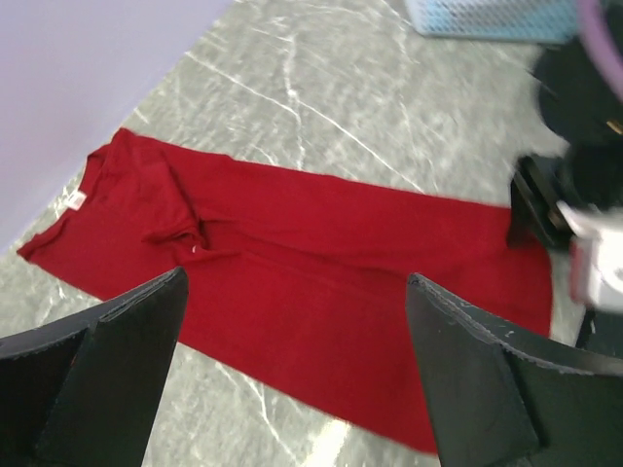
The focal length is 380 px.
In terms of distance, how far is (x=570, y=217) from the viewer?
0.25 meters

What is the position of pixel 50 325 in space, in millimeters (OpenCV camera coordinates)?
(-63, 22, 91)

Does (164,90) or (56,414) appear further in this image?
(164,90)

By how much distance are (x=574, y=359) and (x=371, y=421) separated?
0.30 metres

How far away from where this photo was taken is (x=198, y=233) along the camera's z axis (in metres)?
0.47

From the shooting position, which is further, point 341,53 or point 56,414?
point 341,53

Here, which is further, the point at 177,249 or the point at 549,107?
the point at 177,249

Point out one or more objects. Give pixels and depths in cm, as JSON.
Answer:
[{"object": "red strip", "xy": [321, 243], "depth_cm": 43.5}]

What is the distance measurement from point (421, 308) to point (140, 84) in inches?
27.34

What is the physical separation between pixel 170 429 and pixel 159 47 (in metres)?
0.61

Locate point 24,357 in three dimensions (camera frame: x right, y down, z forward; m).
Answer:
(-0.051, 0.022, 0.067)

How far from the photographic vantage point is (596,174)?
250 millimetres

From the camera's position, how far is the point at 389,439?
328 millimetres

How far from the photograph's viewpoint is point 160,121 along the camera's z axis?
2.051ft

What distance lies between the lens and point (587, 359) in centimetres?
7.0

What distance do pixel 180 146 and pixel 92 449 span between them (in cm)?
54.7

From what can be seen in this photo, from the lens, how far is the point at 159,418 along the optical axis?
0.39m

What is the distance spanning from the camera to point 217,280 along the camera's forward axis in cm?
44.1
